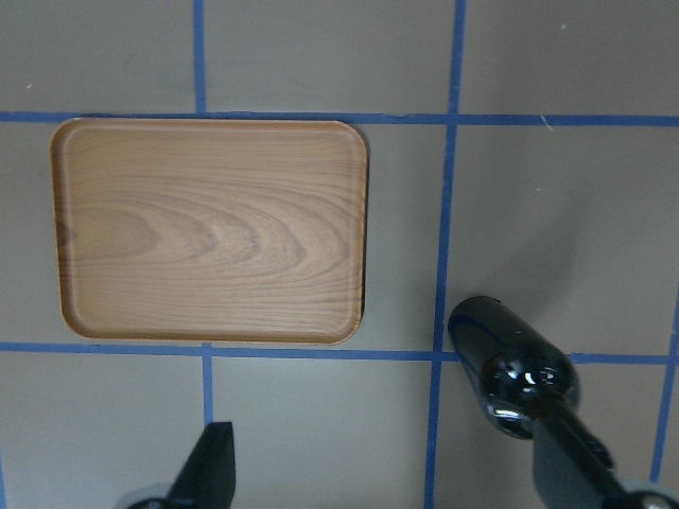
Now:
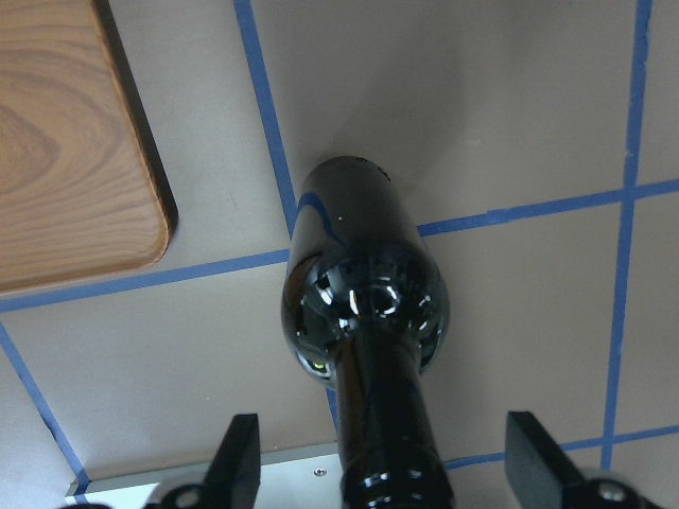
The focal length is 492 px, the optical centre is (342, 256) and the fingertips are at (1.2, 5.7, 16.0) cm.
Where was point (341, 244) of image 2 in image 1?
[513, 347]
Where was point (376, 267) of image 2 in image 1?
[542, 361]
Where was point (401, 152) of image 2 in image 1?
[521, 301]
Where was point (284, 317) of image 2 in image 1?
[478, 386]
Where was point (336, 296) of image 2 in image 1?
[519, 374]
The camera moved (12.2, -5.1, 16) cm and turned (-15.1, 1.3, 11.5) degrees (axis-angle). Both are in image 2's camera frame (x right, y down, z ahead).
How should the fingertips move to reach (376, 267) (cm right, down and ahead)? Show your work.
Same point in image 1: (542, 361)
Lens distortion: small
Without the rotation = (542, 361) rotated by (15.1, -1.3, -11.5) degrees = (531, 190)
Disparity in x = 531 − 376 = 155 px
Pixels from centre = 531 − 342 = 189 px
Depth = (focal length × move right − pixels from centre × move ahead) ÷ disparity = (492 × 12.2 − 189 × 16) ÷ 155 = (6002.4 − 3024) ÷ 155 = 2978.4 ÷ 155 = 19.2 cm
Right of the camera = (x − centre x) × depth ÷ focal length = (376 − 342) × 19.2 ÷ 492 = 1.3 cm
Down from the camera = (y − centre y) × depth ÷ focal length = (267 − 256) × 19.2 ÷ 492 = 0.4 cm
From the fingertips = (right, down, depth) − fingertips = (1.3, 0.4, 19.2) − (1.2, 5.7, 16.0) = (0.1, -5.3, 3.2) cm
Between the fingers? no
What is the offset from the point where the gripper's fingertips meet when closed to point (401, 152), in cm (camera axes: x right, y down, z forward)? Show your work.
Same point in image 1: (521, 301)
Lens distortion: small
Without the rotation = (521, 301) rotated by (15.1, -1.3, -11.5) degrees = (504, 135)
Disparity in x = 504 − 401 = 103 px
Pixels from centre = 504 − 342 = 162 px
Depth = (focal length × move right − pixels from centre × move ahead) ÷ disparity = (492 × 12.2 − 162 × 16) ÷ 103 = (6002.4 − 2592) ÷ 103 = 3410.4 ÷ 103 = 33.1 cm
Right of the camera = (x − centre x) × depth ÷ focal length = (401 − 342) × 33.1 ÷ 492 = 4.0 cm
Down from the camera = (y − centre y) × depth ÷ focal length = (152 − 256) × 33.1 ÷ 492 = -7.0 cm
From the fingertips = (right, down, depth) − fingertips = (4.0, -7.0, 33.1) − (1.2, 5.7, 16.0) = (2.8, -12.7, 17.1) cm
Between the fingers? no
